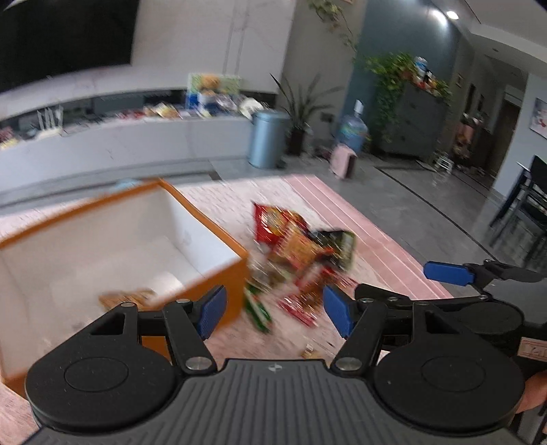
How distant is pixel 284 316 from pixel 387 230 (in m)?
1.224

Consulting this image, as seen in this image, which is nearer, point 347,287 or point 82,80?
point 347,287

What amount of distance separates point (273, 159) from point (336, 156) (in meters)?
0.496

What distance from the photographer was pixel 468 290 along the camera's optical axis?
1056mm

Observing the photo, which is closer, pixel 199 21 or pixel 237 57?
pixel 199 21

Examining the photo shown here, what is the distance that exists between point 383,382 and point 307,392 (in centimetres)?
1.9

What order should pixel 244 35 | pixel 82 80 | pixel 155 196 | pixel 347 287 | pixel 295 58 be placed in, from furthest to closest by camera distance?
pixel 295 58
pixel 244 35
pixel 82 80
pixel 347 287
pixel 155 196

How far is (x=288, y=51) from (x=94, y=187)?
174.2 centimetres

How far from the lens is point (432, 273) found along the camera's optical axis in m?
0.204

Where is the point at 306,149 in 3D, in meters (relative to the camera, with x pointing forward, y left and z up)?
(2.154, -0.277, 0.700)

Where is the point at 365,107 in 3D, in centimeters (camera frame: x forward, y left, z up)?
(240.4, -97.8, 129.8)

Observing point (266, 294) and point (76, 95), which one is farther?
point (76, 95)

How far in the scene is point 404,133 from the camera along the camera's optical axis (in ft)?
8.102

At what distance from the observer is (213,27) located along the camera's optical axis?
1.338 metres

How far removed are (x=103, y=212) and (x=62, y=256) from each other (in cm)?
9.5

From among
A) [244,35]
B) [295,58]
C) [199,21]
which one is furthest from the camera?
[295,58]

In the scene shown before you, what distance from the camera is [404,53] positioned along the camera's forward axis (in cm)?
209.7

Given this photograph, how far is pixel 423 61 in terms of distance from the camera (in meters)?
2.173

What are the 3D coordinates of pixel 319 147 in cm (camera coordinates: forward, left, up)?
(228.8, -41.8, 76.8)

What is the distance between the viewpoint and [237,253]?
0.914ft

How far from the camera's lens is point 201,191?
57.2 cm

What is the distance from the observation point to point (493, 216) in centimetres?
213.0

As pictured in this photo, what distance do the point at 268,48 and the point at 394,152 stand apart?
178.3 cm
